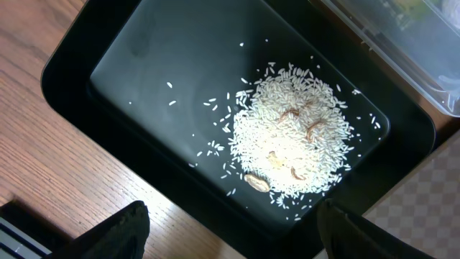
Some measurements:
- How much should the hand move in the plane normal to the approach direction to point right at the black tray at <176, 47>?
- You'd move 49 millimeters to the left and 47 millimeters up.
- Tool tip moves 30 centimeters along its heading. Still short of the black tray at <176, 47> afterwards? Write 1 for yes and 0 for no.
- 0
